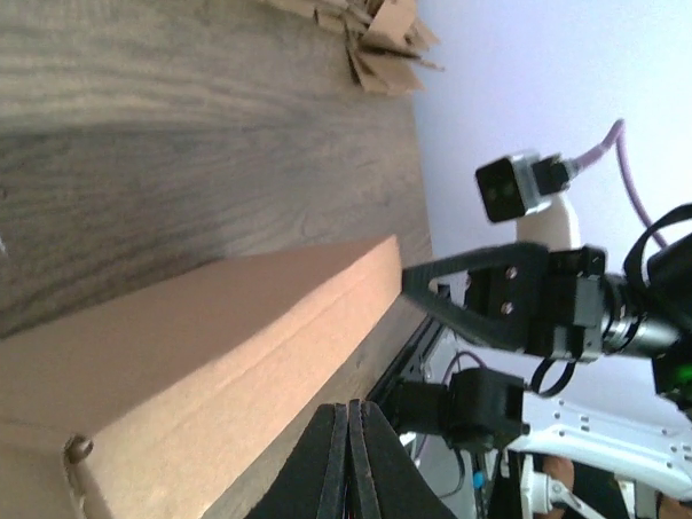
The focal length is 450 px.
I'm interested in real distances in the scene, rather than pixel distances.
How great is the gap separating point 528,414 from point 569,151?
1.343 ft

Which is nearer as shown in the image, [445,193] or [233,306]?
[233,306]

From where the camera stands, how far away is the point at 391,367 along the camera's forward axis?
0.568 m

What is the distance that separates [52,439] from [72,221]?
163 mm

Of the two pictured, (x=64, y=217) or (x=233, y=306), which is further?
(x=64, y=217)

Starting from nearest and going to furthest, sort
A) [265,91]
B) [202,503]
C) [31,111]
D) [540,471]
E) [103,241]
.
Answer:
[202,503] < [31,111] < [103,241] < [265,91] < [540,471]

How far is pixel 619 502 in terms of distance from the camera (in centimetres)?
127.5

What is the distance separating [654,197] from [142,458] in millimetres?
747

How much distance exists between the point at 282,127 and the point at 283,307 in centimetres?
26.6

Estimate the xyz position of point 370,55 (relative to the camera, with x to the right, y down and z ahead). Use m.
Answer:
(0.028, -0.232, 0.511)

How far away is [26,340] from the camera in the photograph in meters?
0.182

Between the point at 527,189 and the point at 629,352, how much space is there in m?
0.131

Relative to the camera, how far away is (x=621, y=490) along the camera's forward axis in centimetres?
128.7

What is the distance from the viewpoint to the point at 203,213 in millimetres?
304

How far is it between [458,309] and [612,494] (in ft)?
4.697

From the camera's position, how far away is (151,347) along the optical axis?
0.469 ft

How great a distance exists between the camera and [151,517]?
0.325 feet

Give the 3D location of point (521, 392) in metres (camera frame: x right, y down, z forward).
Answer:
(0.191, 0.144, 0.484)

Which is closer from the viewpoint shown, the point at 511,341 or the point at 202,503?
the point at 202,503

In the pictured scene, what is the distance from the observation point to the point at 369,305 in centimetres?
21.9

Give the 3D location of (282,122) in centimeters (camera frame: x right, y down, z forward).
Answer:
(-5.5, -11.9, 39.1)

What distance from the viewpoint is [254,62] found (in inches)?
14.23

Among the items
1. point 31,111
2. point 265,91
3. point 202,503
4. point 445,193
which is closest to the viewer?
point 202,503
